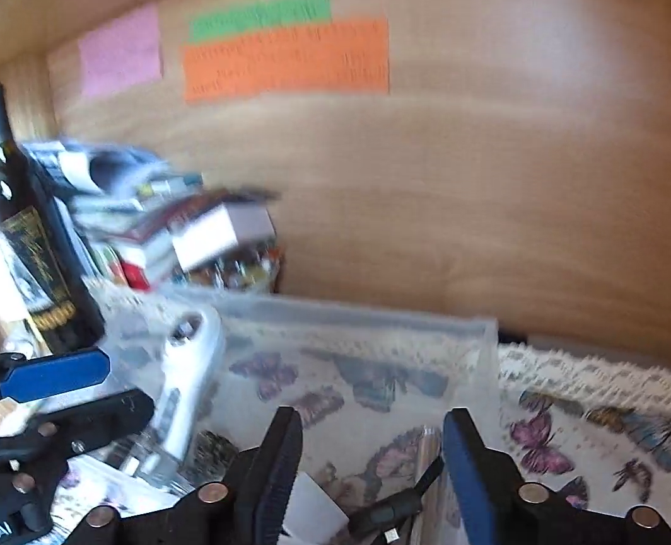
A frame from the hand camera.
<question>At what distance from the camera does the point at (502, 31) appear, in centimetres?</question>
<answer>approximately 23.3 cm</answer>
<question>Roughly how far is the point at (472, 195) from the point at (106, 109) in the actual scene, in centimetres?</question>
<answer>approximately 42.7 cm</answer>
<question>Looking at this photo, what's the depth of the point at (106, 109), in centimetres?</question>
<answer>approximately 39.1 cm</answer>
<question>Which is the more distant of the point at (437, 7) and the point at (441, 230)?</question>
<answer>the point at (441, 230)</answer>
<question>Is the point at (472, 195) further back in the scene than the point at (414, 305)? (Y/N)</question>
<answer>N</answer>
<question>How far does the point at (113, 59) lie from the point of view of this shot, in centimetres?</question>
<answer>approximately 35.0 cm</answer>
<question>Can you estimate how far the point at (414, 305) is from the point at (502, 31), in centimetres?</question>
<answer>approximately 26.5 cm</answer>
